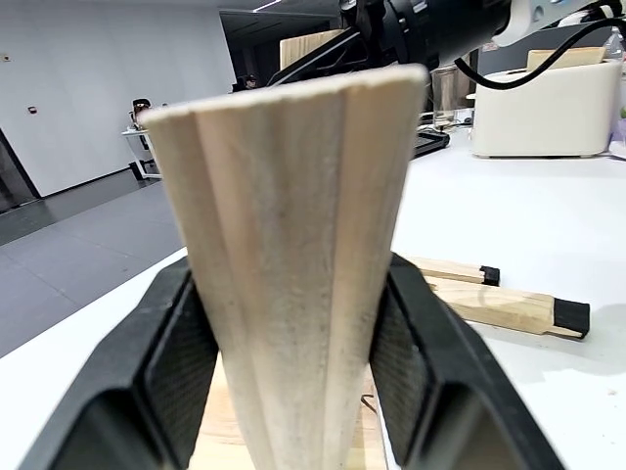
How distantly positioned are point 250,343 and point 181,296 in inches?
0.73

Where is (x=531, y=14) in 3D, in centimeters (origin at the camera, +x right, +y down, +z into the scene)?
(14.0, -14.6, 18.4)

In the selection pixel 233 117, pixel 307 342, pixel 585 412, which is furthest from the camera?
pixel 585 412

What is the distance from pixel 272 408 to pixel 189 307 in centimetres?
3.8

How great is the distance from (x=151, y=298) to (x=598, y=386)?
0.28 metres

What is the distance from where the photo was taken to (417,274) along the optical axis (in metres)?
0.07

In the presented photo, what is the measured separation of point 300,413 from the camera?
80 millimetres

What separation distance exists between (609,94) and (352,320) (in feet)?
2.55

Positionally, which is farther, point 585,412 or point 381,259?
point 585,412

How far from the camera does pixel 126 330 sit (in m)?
0.06

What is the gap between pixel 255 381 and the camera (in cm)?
7.5

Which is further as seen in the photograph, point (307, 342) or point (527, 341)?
point (527, 341)

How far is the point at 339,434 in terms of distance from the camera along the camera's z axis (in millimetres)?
91

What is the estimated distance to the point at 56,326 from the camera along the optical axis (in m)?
0.34

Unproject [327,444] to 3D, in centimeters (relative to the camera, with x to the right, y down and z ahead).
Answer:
(0.5, 6.1, 9.1)

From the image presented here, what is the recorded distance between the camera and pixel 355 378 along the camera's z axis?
78 millimetres

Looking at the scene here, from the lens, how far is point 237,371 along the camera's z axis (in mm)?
75

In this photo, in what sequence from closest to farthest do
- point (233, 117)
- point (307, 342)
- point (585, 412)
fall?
point (233, 117) < point (307, 342) < point (585, 412)

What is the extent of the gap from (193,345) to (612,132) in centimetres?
82.8

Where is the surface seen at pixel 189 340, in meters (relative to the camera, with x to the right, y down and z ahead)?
(-0.025, 0.020, 0.062)

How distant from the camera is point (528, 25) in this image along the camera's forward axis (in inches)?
7.38

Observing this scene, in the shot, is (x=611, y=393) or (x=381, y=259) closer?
(x=381, y=259)

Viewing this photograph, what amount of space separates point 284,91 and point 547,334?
29.0 centimetres
